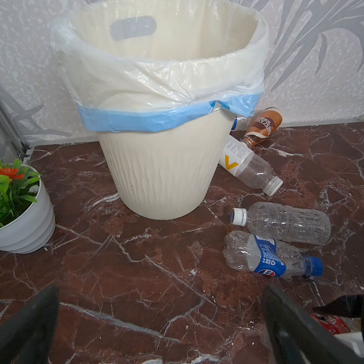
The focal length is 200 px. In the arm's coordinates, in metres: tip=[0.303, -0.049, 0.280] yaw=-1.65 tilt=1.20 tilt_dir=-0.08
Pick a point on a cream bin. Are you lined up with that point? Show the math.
Cream bin: at (162, 176)
Where the gripper would land if lowered vertically: (156, 353)
Error right in the image: about 0.009 m
Error up in the image: about 0.187 m
Image right, in the arm's axes = (cos(yaw), sin(yaw)) = (cos(-1.65), sin(-1.65)) = (-0.079, -0.997)
Image up, in the arm's axes = (-sin(yaw), cos(yaw)) = (0.997, -0.079)
Move = error right * image right + error up * image up = 0.009 * (-0.079, -0.997) + 0.187 * (0.997, -0.079) = (0.186, -0.024) m
Goal = tip + move = (0.303, -0.049) + (0.186, -0.024) = (0.489, -0.073) m
Distance to move = sqrt(0.186^2 + (-0.024)^2) = 0.188 m
Lined up (within 0.02 m)? 0.188 >= 0.02, so no
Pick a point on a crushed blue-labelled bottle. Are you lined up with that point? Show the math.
Crushed blue-labelled bottle: at (267, 258)
Where the gripper would land if lowered vertically: (156, 353)
Error right in the image: about 0.178 m
Error up in the image: about 0.107 m
Image right, in the arm's axes = (cos(yaw), sin(yaw)) = (cos(-1.65), sin(-1.65)) = (-0.079, -0.997)
Image up, in the arm's axes = (-sin(yaw), cos(yaw)) = (0.997, -0.079)
Move = error right * image right + error up * image up = 0.178 * (-0.079, -0.997) + 0.107 * (0.997, -0.079) = (0.093, -0.186) m
Goal = tip + move = (0.303, -0.049) + (0.093, -0.186) = (0.396, -0.235) m
Distance to move = sqrt(0.093^2 + (-0.186)^2) = 0.208 m
Lined up (within 0.02 m)? 0.208 >= 0.02, so no
